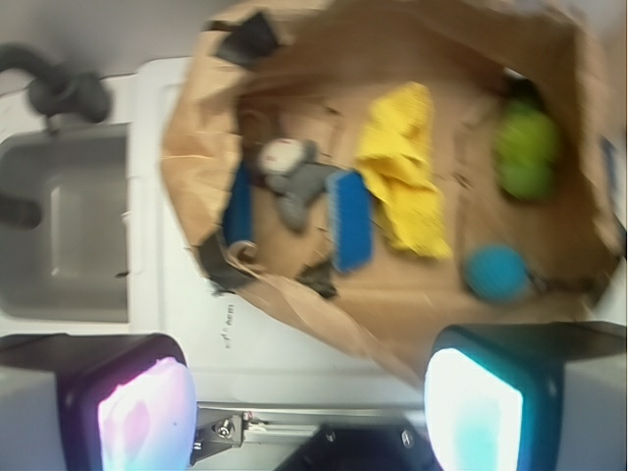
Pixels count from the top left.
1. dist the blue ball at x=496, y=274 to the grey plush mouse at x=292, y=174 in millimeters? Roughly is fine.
155
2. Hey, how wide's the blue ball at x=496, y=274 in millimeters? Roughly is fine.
40
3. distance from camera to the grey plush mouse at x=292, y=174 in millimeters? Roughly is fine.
231
